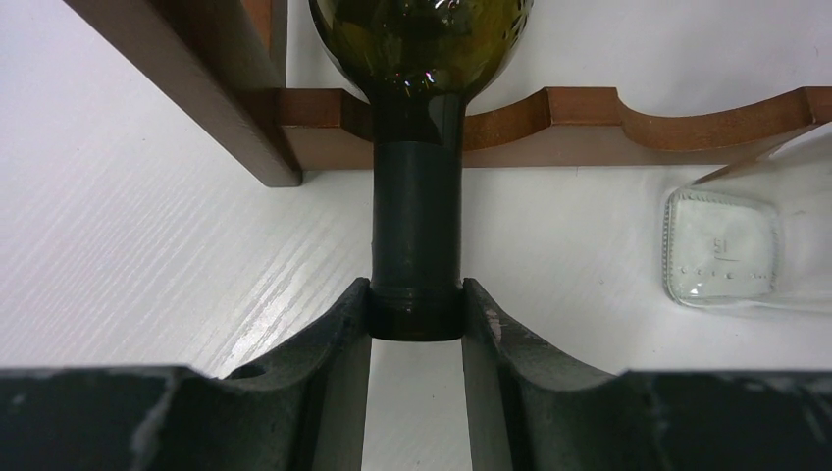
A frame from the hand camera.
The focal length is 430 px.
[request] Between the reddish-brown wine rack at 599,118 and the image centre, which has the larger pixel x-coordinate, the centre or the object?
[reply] the object
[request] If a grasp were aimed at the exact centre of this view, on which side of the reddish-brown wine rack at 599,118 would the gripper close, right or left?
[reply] left
